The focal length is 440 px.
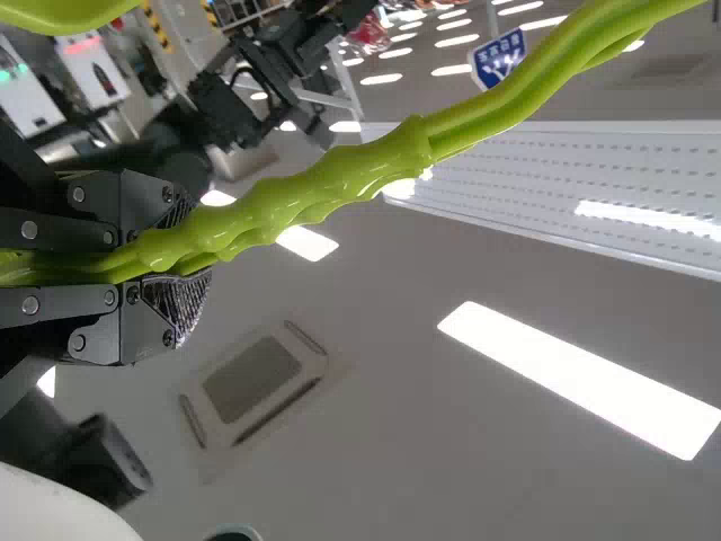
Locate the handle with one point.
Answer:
(304,201)

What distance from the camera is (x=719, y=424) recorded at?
1446 mm
